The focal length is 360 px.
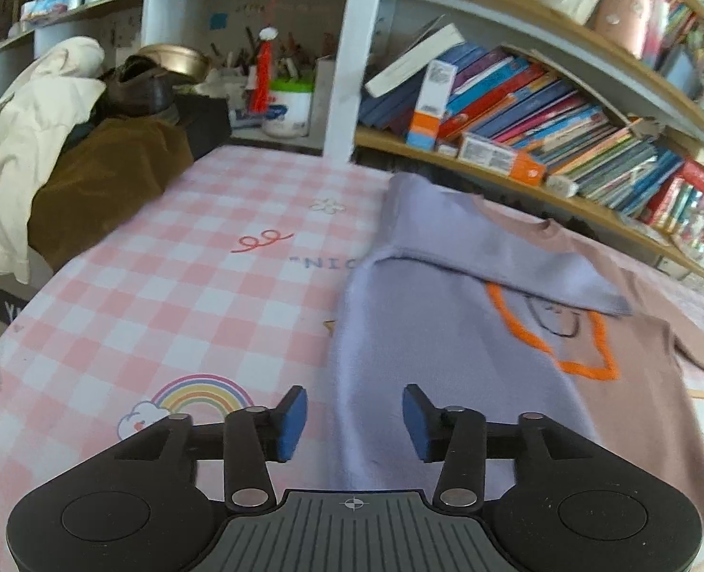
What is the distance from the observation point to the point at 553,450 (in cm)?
7.5

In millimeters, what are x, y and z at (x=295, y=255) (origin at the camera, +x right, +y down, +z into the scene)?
(-50, -27, 316)

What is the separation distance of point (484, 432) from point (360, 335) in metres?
0.158

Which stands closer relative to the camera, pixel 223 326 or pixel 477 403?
pixel 477 403

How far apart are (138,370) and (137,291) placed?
0.080 meters

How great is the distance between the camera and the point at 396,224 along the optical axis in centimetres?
35.2

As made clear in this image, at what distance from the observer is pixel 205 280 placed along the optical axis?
0.889 ft

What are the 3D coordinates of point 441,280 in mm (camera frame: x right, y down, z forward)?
(79, -5, 309)

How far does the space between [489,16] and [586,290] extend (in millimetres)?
473

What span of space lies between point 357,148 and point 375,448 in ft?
1.679

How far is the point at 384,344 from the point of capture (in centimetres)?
23.7

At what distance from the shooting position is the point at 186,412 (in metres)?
0.182

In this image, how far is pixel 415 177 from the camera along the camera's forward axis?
0.419 meters

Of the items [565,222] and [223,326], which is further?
[565,222]

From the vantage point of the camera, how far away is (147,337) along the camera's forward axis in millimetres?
216

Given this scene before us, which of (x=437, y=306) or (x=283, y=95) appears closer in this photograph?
(x=437, y=306)

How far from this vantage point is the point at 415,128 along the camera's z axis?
0.501 meters

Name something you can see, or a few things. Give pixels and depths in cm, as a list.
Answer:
- pink checked tablecloth (173, 293): 25.3 cm
